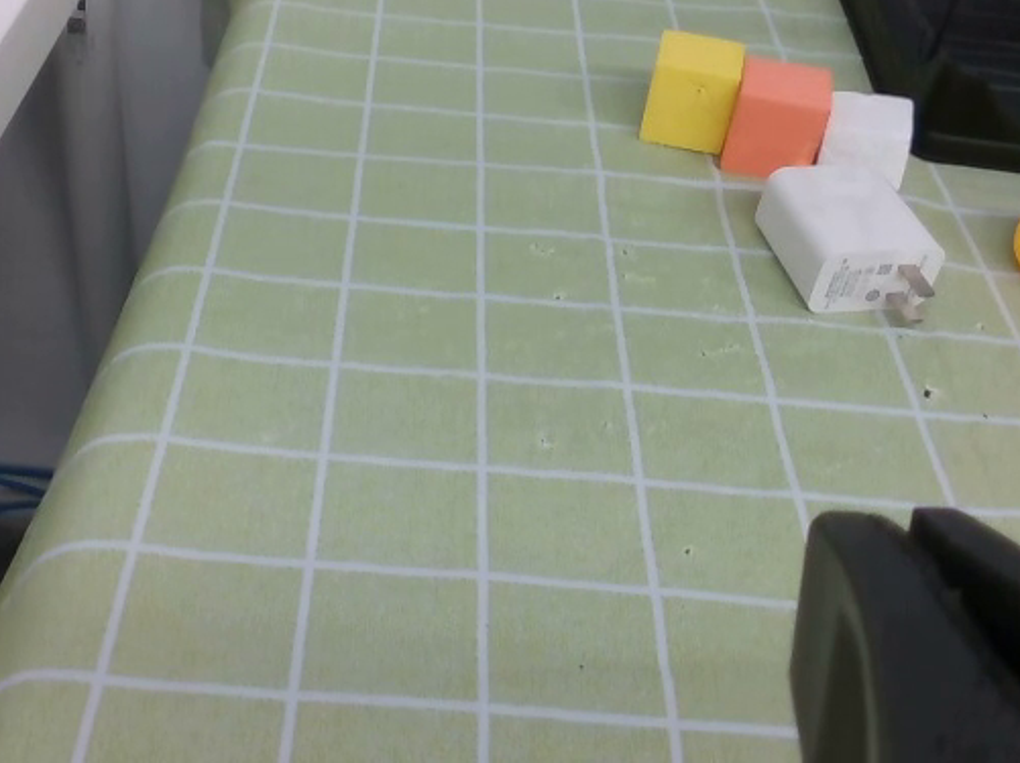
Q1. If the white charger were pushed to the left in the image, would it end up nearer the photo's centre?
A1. Yes.

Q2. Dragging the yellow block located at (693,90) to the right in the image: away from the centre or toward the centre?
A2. Away from the centre.

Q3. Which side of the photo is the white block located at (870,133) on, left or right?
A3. Right.

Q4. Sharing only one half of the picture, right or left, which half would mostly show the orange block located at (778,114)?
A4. Right.

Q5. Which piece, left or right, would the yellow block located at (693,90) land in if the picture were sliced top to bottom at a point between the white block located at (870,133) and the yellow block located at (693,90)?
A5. Left.

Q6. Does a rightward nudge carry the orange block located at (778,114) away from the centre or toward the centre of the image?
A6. Away from the centre.

